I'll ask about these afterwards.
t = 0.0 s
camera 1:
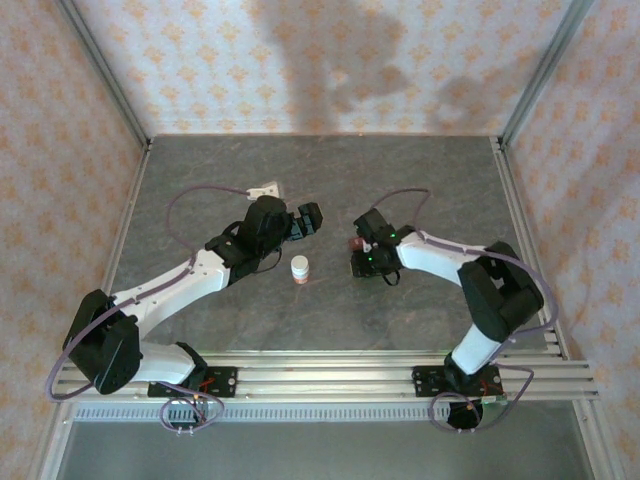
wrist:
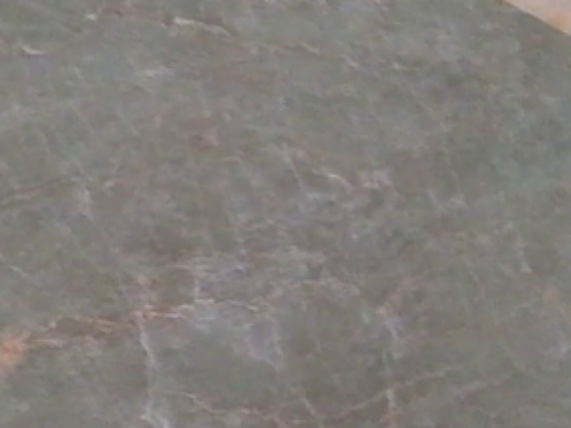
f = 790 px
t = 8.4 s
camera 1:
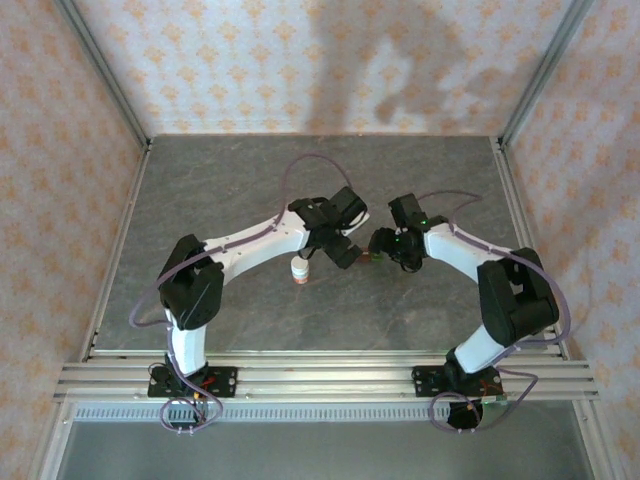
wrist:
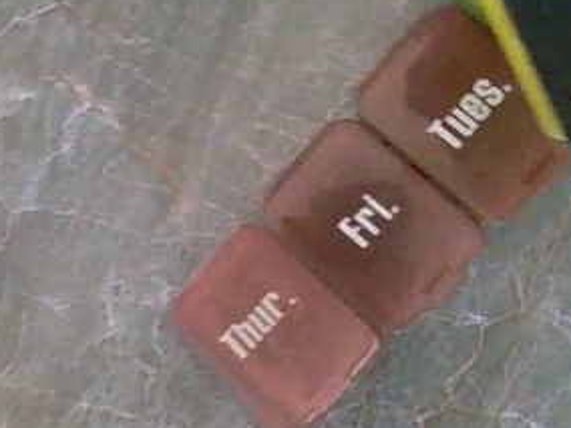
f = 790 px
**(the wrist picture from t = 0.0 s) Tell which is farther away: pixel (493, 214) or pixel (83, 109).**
Pixel (493, 214) is deeper.

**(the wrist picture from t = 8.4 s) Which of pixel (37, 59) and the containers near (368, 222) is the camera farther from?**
I think pixel (37, 59).

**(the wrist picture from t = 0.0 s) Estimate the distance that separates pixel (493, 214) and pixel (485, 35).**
~6.6 in

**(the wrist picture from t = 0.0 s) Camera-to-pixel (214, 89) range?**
Roughly 16.1 in.

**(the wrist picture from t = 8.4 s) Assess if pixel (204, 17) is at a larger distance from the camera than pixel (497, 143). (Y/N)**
Y

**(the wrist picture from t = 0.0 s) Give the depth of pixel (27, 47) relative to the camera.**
Looks like 13.5 in.

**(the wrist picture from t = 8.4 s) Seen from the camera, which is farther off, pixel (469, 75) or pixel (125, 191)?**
The farther one is pixel (125, 191).

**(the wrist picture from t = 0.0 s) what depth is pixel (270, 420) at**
Roughly 13.3 in.

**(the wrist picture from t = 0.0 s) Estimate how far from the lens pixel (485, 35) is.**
24.6 in from the camera.

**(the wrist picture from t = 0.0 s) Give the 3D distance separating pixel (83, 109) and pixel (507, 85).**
Best guess: 14.3 in.

